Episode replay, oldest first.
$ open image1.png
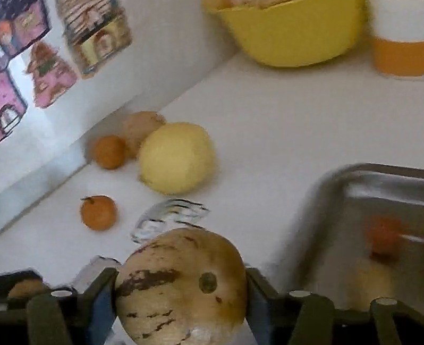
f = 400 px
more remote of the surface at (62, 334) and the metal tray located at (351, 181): metal tray located at (351, 181)
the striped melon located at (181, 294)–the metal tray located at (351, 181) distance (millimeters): 196
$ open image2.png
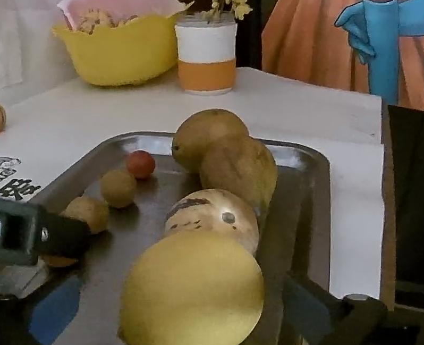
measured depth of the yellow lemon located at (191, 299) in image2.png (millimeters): 141
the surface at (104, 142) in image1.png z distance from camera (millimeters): 369
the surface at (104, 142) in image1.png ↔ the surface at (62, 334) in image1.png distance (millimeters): 312
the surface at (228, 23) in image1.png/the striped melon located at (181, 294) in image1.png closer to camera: striped melon located at (181, 294) in image1.png
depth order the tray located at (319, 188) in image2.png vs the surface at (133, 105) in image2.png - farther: surface at (133, 105) in image2.png
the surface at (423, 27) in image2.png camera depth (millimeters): 681
